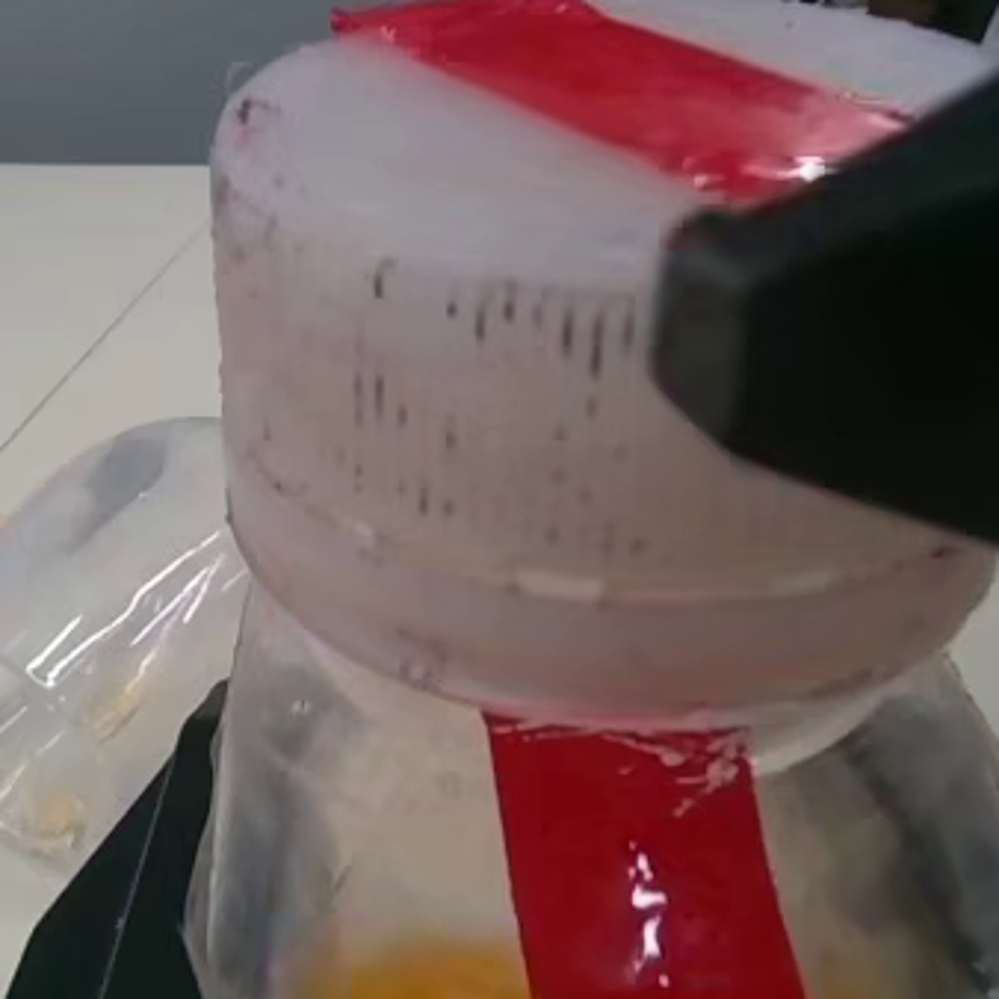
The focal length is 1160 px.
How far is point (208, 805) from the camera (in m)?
0.069
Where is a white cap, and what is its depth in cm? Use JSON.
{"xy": [477, 500], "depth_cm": 5.3}
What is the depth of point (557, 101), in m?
0.060
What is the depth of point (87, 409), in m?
0.390
